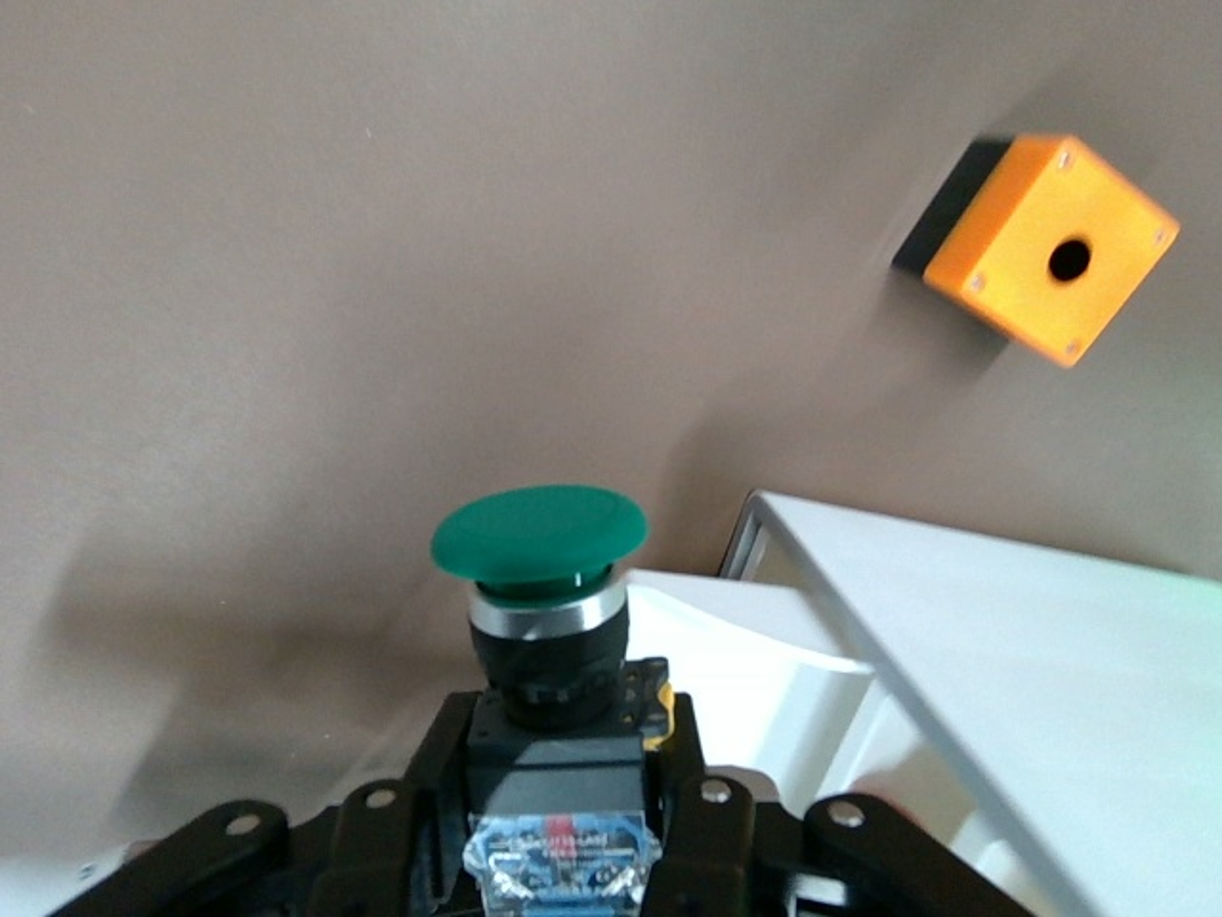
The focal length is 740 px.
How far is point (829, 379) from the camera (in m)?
0.402
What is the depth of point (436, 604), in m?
0.428
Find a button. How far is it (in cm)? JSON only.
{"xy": [539, 575], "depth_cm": 12.5}
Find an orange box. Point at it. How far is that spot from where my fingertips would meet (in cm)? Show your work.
Where the fingertips would meet: pixel (567, 730), depth ~ 16.4 cm
Orange box: pixel (1049, 247), depth ~ 32.0 cm
Ahead = object depth - fingertip depth = 32.0 - 16.4 = 15.6 cm
Right of the fingertips ~ 20.0 cm
Down from the fingertips ~ -15.3 cm
Distance = sqrt(ahead**2 + right**2 + down**2) = sqrt(15.6**2 + 20.0**2 + (-15.3)**2) = 29.6 cm
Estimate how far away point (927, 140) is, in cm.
35.5
